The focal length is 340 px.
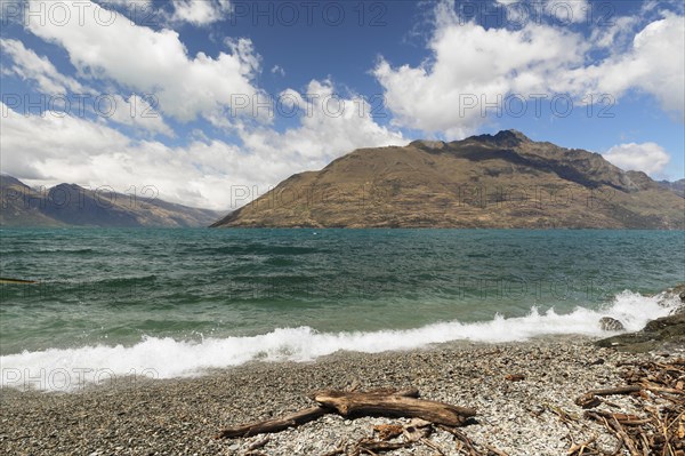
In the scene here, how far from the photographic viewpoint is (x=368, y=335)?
20672 millimetres

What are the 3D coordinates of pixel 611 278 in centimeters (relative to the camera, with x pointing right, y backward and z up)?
(3374, -4241, -630)

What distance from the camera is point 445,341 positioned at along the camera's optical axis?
65.8ft

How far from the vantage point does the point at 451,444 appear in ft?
25.9

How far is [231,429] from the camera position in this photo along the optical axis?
9.04 metres

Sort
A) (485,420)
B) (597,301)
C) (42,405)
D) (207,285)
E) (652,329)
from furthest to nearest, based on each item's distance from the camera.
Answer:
(207,285)
(597,301)
(652,329)
(42,405)
(485,420)

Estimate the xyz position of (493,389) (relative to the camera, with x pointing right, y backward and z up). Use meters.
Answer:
(5.02, -11.21, -5.34)

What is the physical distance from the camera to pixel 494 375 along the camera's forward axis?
1259 centimetres

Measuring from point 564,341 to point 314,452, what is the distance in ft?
58.5

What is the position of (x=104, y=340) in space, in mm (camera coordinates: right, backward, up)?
(-14034, -19922, -6597)

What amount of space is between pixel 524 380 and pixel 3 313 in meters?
34.2

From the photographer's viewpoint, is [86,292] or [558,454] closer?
[558,454]

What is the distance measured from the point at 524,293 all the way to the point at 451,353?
20281 millimetres

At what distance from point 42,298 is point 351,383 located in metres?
31.7

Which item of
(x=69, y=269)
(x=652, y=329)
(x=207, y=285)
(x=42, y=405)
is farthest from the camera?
(x=69, y=269)

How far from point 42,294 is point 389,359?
112 ft

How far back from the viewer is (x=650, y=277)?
44219 mm

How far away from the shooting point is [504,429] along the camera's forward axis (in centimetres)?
858

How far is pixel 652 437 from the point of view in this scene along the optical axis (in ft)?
24.8

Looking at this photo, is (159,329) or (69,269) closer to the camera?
(159,329)

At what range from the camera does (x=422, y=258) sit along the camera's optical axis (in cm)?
6412

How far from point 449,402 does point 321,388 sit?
4902 millimetres

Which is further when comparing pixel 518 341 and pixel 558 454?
pixel 518 341
